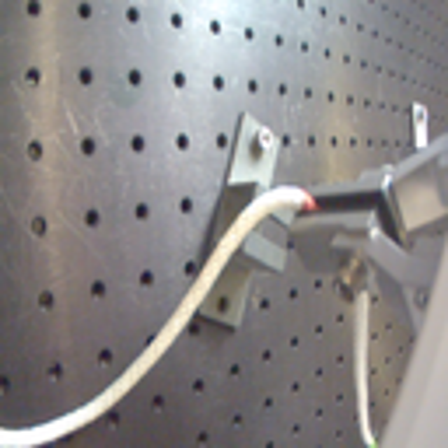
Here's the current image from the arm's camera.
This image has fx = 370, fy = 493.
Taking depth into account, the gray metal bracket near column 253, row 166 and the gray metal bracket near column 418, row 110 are 23 centimeters apart.
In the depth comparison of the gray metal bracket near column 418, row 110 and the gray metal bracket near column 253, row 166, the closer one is the gray metal bracket near column 253, row 166.
